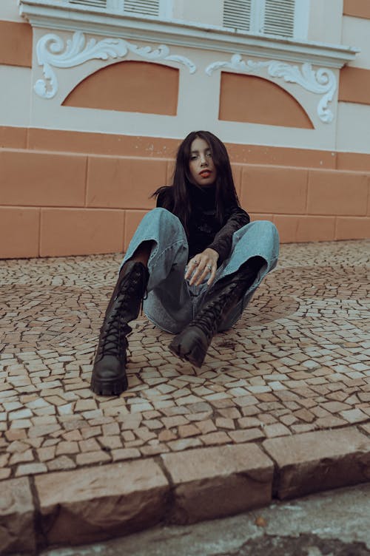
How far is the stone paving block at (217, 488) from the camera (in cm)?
194.6
